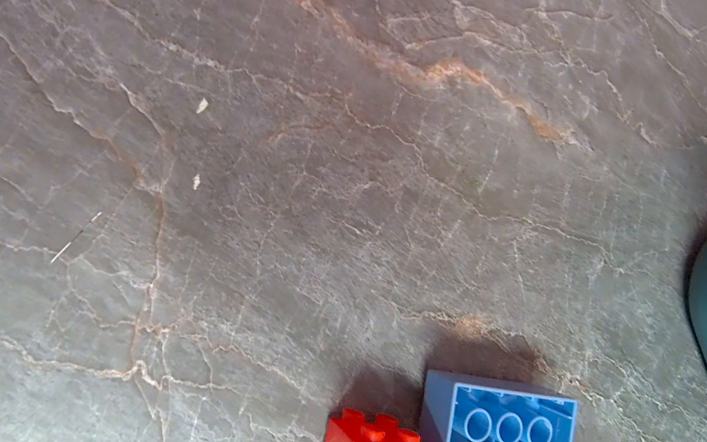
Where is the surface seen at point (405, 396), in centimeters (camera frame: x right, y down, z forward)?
(2.1, 7.4, 22.5)

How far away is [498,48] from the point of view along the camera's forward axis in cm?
25.0

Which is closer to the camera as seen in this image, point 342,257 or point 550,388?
point 342,257

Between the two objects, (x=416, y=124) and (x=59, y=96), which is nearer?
(x=59, y=96)

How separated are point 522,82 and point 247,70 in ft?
0.46

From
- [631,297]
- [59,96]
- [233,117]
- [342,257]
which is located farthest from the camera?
[631,297]

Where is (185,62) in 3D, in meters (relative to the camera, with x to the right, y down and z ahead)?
(-0.068, -0.060, 0.181)

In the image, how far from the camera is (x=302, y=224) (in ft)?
0.67

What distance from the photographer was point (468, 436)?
0.697 ft

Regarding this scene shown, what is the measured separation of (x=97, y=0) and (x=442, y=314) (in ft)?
0.64

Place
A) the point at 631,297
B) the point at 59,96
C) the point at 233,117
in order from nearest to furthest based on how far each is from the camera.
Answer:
the point at 59,96
the point at 233,117
the point at 631,297

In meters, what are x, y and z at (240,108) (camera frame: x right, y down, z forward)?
(-0.048, -0.044, 0.191)

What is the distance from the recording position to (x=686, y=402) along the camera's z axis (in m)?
0.30

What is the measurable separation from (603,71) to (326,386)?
20.9cm

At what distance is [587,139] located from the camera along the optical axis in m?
0.27

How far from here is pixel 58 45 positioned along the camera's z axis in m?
0.16

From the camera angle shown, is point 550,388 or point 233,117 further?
point 550,388

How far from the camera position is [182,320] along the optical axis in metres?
0.18

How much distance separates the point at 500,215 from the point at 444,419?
9.5 cm

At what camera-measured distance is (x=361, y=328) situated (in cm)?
21.5

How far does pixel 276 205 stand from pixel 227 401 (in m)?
0.08

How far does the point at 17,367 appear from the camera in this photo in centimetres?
15.2

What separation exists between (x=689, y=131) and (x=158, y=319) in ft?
0.98
